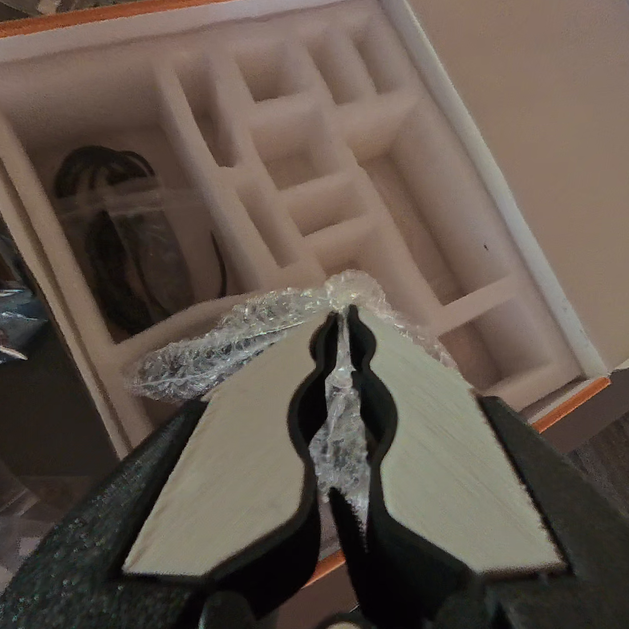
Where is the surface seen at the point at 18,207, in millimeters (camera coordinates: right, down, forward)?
(-158, -55, 269)

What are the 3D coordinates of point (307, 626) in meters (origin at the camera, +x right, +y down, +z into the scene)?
(-0.004, 0.208, 0.287)

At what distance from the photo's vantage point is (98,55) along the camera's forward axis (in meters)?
0.30

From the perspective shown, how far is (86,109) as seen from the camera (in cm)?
31.7

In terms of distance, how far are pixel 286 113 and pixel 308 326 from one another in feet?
0.78

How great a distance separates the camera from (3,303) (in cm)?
28.1

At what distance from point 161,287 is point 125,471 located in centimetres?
23.1

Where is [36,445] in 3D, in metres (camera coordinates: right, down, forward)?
(-0.170, 0.083, 0.292)

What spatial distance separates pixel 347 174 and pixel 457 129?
0.314 feet

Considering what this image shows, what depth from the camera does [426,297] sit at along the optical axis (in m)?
0.30

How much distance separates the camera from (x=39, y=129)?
0.31 m

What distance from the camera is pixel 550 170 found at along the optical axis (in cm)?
33.8

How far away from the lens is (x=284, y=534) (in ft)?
0.22

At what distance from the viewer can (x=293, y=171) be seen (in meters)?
0.34

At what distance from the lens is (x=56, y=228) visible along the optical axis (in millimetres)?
269
